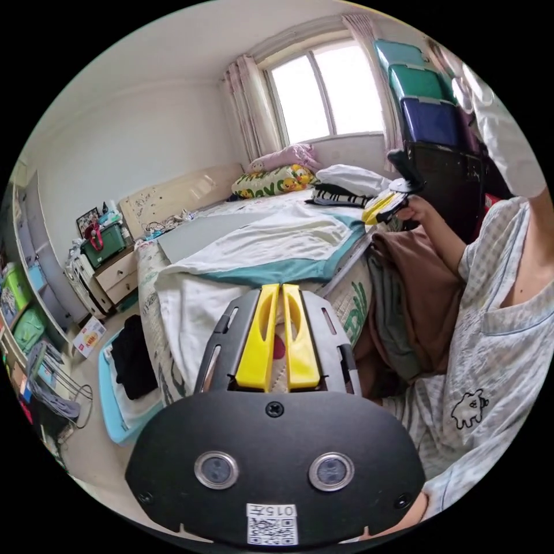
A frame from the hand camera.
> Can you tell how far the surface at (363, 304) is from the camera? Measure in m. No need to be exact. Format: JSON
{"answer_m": 0.38}
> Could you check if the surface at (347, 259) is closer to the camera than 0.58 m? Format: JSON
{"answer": true}
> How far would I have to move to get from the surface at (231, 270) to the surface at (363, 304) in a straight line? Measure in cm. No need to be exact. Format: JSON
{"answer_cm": 34}
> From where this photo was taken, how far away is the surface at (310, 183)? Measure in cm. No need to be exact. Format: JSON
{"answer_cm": 188}
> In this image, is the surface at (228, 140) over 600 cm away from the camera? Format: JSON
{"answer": false}
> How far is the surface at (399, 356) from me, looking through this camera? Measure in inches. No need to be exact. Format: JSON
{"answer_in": 17}
